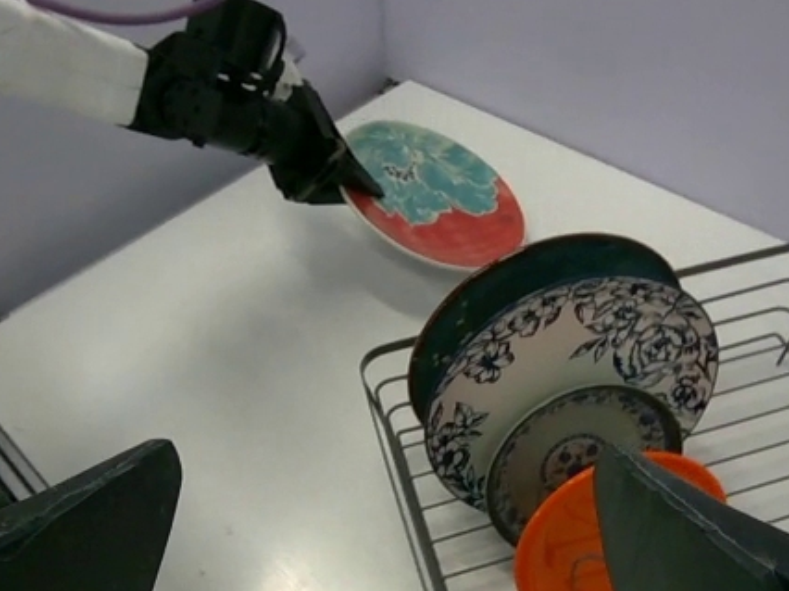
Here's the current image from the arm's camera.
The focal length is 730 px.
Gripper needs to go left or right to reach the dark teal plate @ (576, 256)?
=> Right
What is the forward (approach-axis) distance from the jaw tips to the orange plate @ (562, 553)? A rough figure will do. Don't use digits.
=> Thirteen centimetres
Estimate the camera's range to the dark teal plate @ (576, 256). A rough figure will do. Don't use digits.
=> Forty-seven centimetres
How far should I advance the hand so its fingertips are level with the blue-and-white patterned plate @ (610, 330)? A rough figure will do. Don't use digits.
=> Twenty-five centimetres
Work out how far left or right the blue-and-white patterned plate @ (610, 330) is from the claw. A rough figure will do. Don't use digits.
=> Right fourteen centimetres
